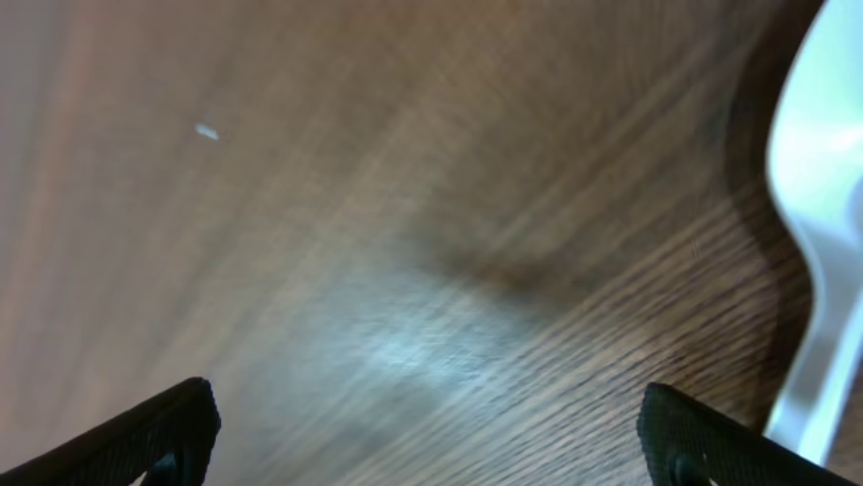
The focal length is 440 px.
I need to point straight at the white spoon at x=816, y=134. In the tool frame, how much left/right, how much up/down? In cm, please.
In the gripper's own frame, pointing the fingers straight at the white spoon at x=816, y=134 calls for a shift of 6.9 centimetres to the right and 5.6 centimetres up.
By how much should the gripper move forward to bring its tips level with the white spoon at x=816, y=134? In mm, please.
7 millimetres along the approach axis.
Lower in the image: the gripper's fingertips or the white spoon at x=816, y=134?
The gripper's fingertips are lower in the image.
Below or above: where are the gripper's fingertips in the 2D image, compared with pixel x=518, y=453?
In the 2D image, the gripper's fingertips are above pixel x=518, y=453.
